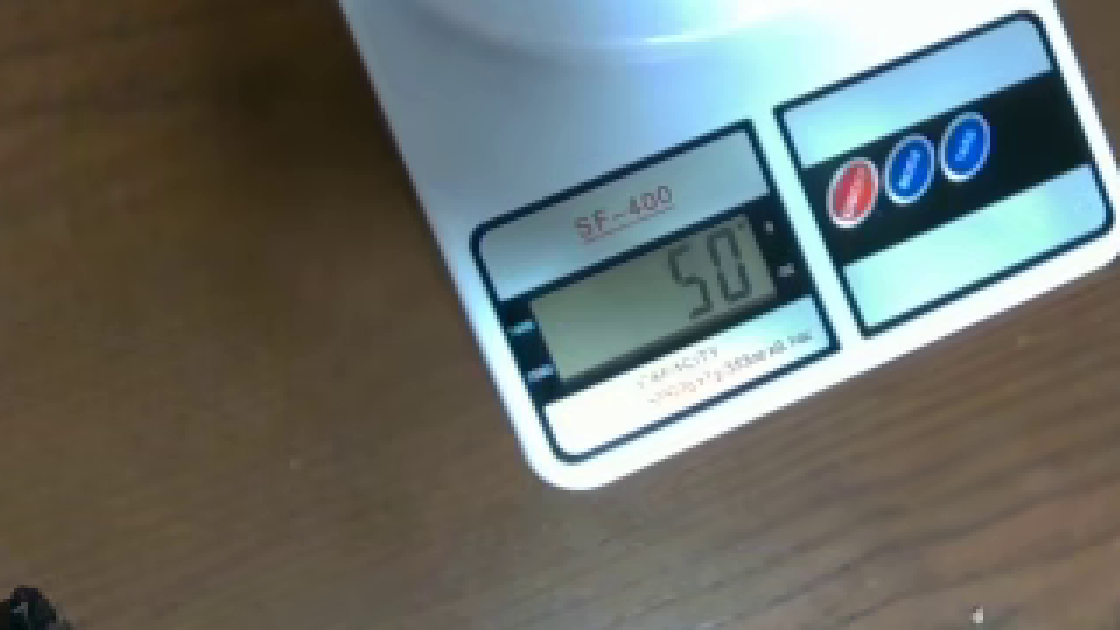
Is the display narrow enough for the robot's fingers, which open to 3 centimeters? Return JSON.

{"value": true}

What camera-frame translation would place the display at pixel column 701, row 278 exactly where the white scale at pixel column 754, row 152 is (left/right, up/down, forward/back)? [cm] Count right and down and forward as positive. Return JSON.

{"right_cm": 1.2, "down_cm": -2.8, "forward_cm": 0.2}

